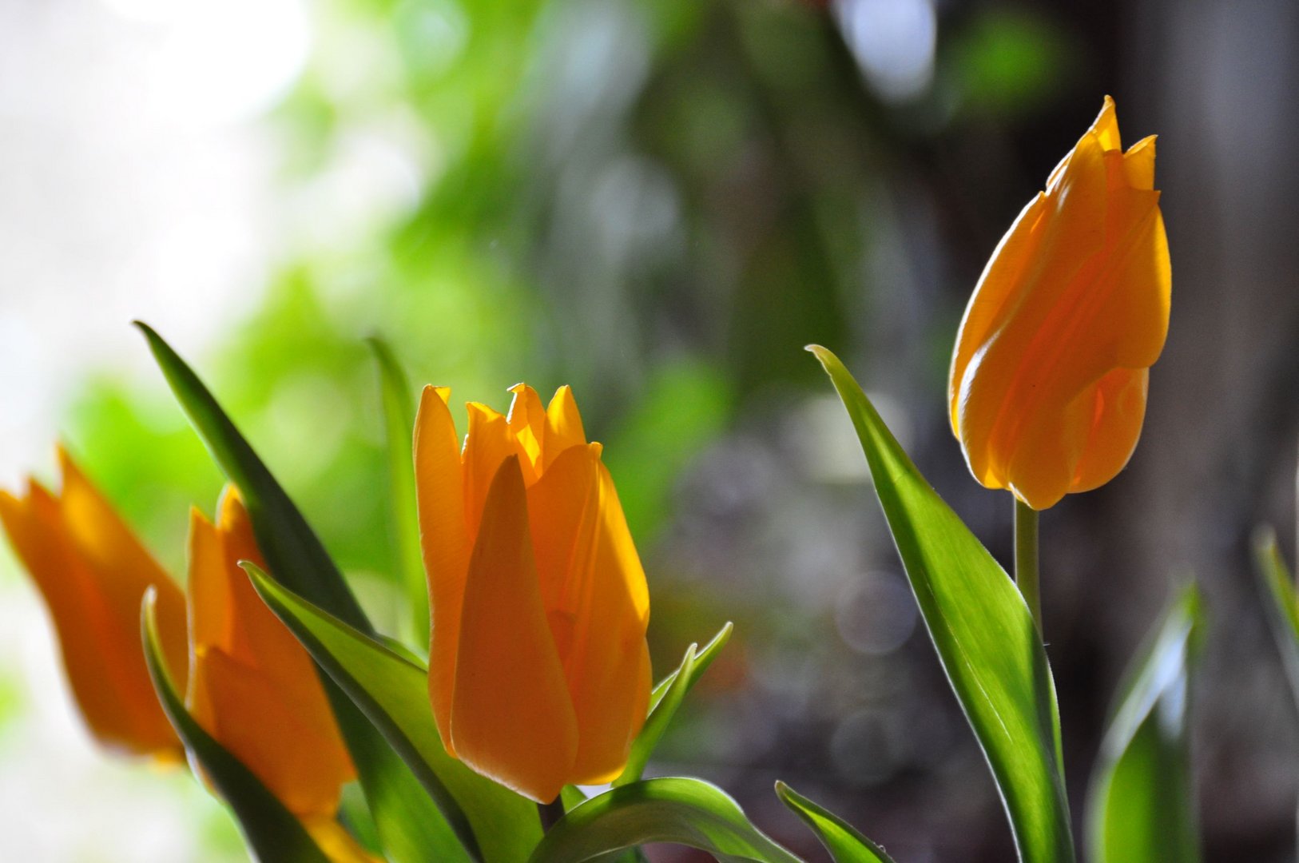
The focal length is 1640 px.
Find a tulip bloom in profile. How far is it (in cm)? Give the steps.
Pixel: (531, 595)
Opposite edges: (512, 389), (558, 790)
Apparent size = sqrt((558 - 512)^2 + (790 - 389)^2) = 404 px
True size: about 5.4 cm
Depth = focal length * true size / apparent size = 1640 * 5.4 / 404 = 21.9 cm
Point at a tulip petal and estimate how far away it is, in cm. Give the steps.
Pixel: (441, 542)
Opposite edges: (435, 389), (448, 750)
Apparent size = sqrt((448 - 435)^2 + (750 - 389)^2) = 361 px
True size: about 4.8 cm
Depth = focal length * true size / apparent size = 1640 * 4.8 / 361 = 21.8 cm
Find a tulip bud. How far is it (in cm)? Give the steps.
Pixel: (1066, 327)
Opposite edges: (1018, 498), (1112, 101)
Apparent size = sqrt((1112 - 1018)^2 + (498 - 101)^2) = 408 px
True size: about 5.5 cm
Depth = focal length * true size / apparent size = 1640 * 5.5 / 408 = 22.1 cm
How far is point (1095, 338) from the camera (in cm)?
22.0
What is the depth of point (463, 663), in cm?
21.3
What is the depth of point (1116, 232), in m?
0.218
